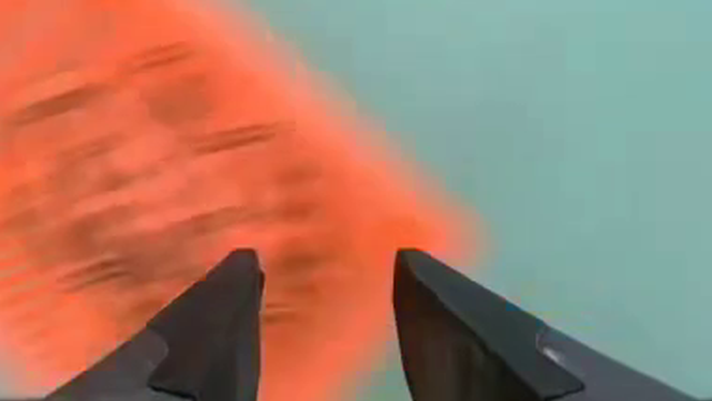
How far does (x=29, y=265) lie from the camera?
0.206 meters

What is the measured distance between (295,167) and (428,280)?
0.131 metres

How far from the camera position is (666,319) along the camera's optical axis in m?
0.237

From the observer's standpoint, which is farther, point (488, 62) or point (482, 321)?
point (488, 62)

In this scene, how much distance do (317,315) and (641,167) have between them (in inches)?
5.21

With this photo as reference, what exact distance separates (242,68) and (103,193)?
0.068m

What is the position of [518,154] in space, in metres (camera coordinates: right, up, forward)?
(0.059, 0.017, 0.236)

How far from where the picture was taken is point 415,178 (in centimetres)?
23.1

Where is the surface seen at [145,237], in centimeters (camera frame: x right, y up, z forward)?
(-7.5, -1.3, 20.8)

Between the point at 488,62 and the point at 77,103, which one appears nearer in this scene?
the point at 77,103

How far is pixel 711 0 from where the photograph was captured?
0.248 metres

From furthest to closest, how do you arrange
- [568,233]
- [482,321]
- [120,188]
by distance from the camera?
[568,233] > [120,188] > [482,321]

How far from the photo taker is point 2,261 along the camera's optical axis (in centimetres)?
20.5

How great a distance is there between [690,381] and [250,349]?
0.670ft

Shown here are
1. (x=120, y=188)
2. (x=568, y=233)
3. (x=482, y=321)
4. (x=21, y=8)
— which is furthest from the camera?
(x=568, y=233)

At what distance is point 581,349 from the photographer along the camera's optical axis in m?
0.074

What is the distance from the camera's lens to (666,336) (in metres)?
0.236

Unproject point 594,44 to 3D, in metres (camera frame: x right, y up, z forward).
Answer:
(0.090, 0.060, 0.242)

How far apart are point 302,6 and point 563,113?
0.106 m

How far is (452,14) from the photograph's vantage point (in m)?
0.237

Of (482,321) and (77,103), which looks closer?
(482,321)

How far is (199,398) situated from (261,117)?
0.168m

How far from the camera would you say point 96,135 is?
8.29 inches
